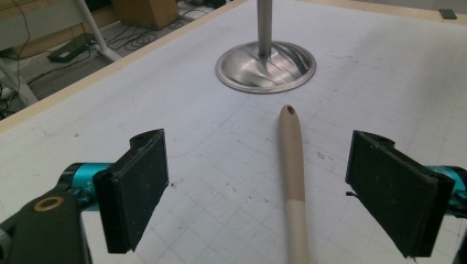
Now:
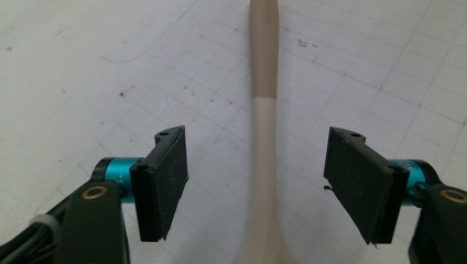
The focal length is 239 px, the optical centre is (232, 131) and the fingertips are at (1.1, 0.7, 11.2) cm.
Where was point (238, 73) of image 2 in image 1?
[271, 175]
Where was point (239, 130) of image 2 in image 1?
[275, 226]
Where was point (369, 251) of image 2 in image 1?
out of view
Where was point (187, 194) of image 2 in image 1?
out of view
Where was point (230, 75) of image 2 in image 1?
[265, 177]
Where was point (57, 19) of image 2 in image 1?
[119, 115]
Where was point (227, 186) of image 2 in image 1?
out of view
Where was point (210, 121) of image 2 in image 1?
[250, 216]
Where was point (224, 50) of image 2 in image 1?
[258, 155]
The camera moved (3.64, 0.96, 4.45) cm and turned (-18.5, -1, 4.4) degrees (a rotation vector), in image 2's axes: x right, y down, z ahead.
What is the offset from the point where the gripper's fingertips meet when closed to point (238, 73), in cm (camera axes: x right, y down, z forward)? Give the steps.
Match in image 1: (271, 175)
Lens distortion: small
Corrected for the turn = (271, 175) rotated by (18.5, 1, -4.4) degrees = (275, 94)
Parallax in x = 275 - 238 = 37 px
Pixels from centre = 275 - 232 = 43 px
Depth = (focal length * move right - pixels from centre * move ahead) / parallax = (239 * 3.64 - 43 * 4.45) / 37 = (869.96 - 191.35) / 37 = 678.61 / 37 = 18.3 cm
Right of the camera = (x - centre x) * depth / focal length = (238 - 232) * 18.3 / 239 = 0.5 cm
Down from the camera = (y - centre y) * depth / focal length = (73 - 131) * 18.3 / 239 = -4.4 cm
From the fingertips = (right, down, depth) - fingertips = (0.5, -4.4, 18.3) - (1.1, 0.7, 11.2) = (-0.6, -5.1, 7.1) cm
Is that point where the fingertips would close? no
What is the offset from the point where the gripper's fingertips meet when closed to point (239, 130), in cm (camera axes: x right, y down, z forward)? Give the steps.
Match in image 1: (275, 226)
Lens distortion: small
Corrected for the turn = (275, 226) rotated by (18.5, 1, -4.4) degrees = (280, 141)
Parallax in x = 280 - 239 = 41 px
Pixels from centre = 280 - 232 = 48 px
Depth = (focal length * move right - pixels from centre * move ahead) / parallax = (239 * 3.64 - 48 * 4.45) / 41 = (869.96 - 213.6) / 41 = 656.36 / 41 = 16.0 cm
Right of the camera = (x - centre x) * depth / focal length = (239 - 232) * 16.0 / 239 = 0.5 cm
Down from the camera = (y - centre y) * depth / focal length = (130 - 131) * 16.0 / 239 = -0.1 cm
From the fingertips = (right, down, depth) - fingertips = (0.5, -0.1, 16.0) - (1.1, 0.7, 11.2) = (-0.6, -0.8, 4.8) cm
Is that point where the fingertips would close? no
